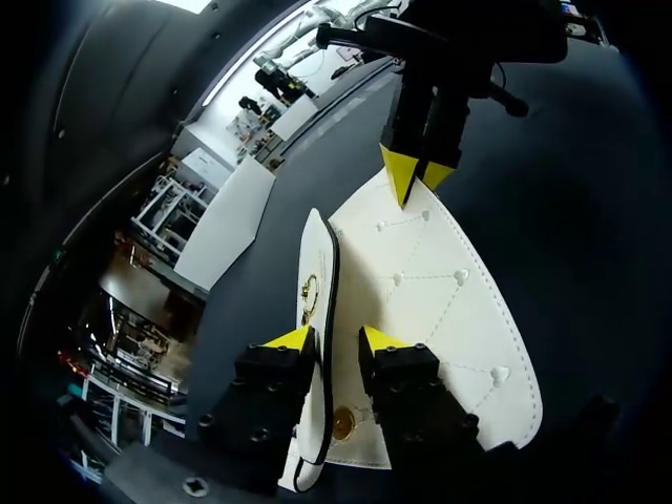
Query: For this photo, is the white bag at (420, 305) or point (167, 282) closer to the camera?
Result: The white bag at (420, 305).
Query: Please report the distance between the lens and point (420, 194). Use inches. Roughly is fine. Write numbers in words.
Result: Five inches.
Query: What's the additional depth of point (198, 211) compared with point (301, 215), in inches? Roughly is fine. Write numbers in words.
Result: One hundred twenty-seven inches.
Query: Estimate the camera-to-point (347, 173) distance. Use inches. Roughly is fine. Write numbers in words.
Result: Fifteen inches.
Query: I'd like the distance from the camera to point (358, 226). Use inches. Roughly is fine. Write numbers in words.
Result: Seven inches.
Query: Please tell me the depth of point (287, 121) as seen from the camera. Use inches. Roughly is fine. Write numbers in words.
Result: Fifty-two inches.
